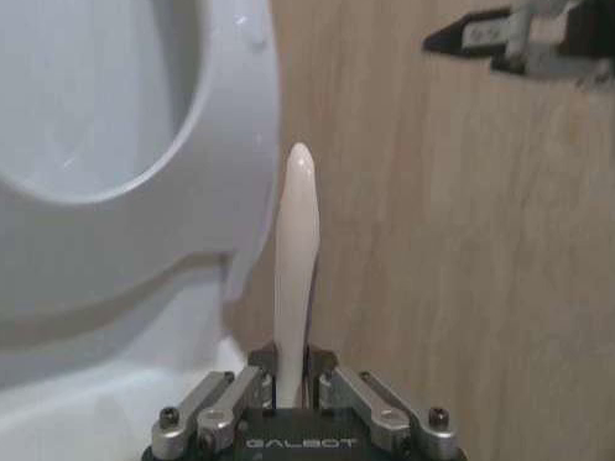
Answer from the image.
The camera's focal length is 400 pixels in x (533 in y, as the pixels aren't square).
The 3D distance between the point at (213, 177) and the point at (605, 365) comes to 0.488 metres.
Of the point at (379, 235) and the point at (213, 177), the lower depth value goes to the point at (213, 177).
From the look of it, the point at (519, 163) is 0.556 metres from the camera.
The picture puts the point at (5, 76) at a depth of 0.267 metres.
The point at (5, 76) and the point at (379, 235) sit about 0.527 metres from each other.
Measured from the camera, the point at (500, 26) is 0.247 metres away.
Looking at the point at (605, 365) and the point at (317, 45), the one further back is the point at (317, 45).
